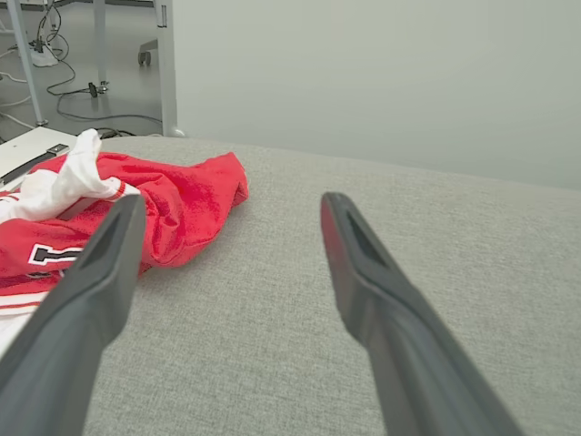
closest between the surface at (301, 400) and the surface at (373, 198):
The surface at (301, 400).
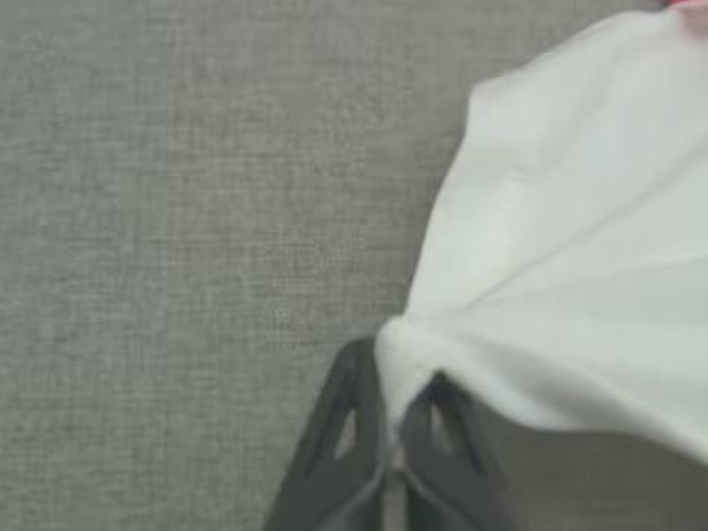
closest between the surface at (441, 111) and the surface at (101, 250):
The surface at (101, 250).
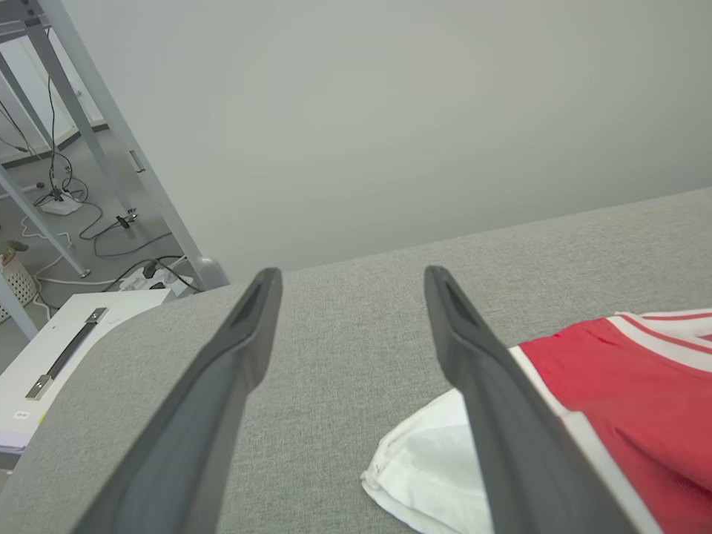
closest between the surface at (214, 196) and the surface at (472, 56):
The surface at (472, 56).
